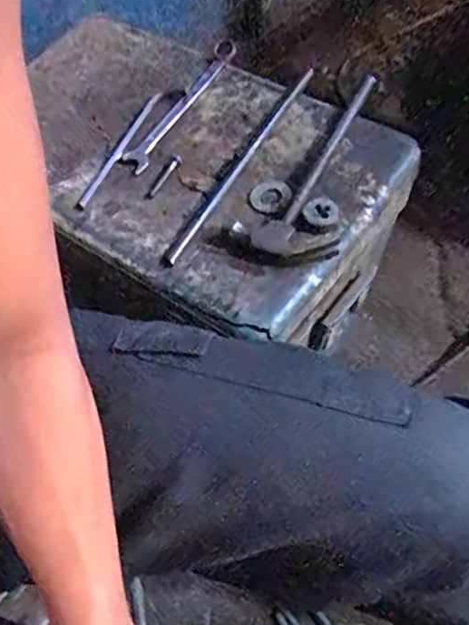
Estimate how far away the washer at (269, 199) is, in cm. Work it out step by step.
Opposite edges: (247, 196), (291, 196)
Actual size ≈ 4.8 cm
Size in pixels = 291 - 247 = 44 px
Focal length ≈ 590 px
Distance from the camera = focal length · actual size / size in pixels = 590 · 4.8 / 44 = 64.4 cm
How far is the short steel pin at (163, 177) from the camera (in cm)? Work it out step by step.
Opposite edges: (179, 156), (145, 197)
Actual size ≈ 5.9 cm
Size in pixels = √((179 - 145)² + (197 - 156)²) = 53 px
Distance from the camera = focal length · actual size / size in pixels = 590 · 5.9 / 53 = 65.7 cm
